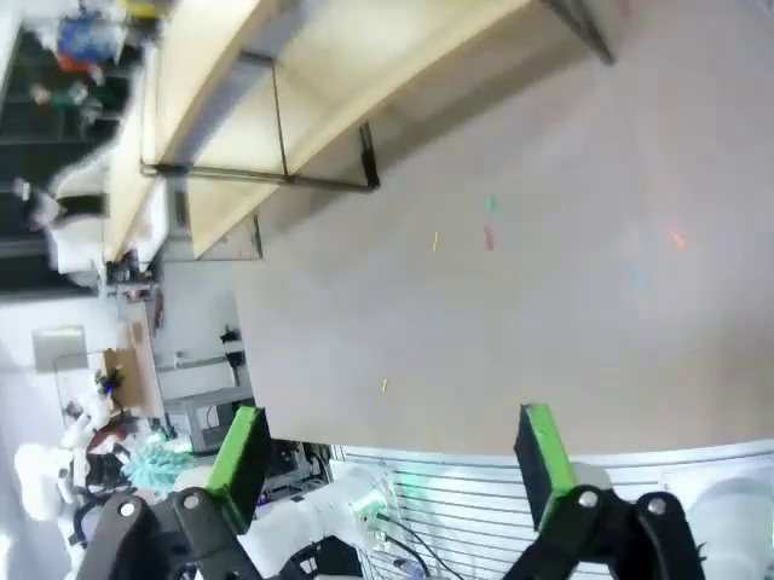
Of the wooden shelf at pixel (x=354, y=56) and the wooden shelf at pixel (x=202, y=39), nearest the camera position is the wooden shelf at pixel (x=202, y=39).
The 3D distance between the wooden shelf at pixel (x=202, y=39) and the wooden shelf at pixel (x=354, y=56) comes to 182 millimetres.
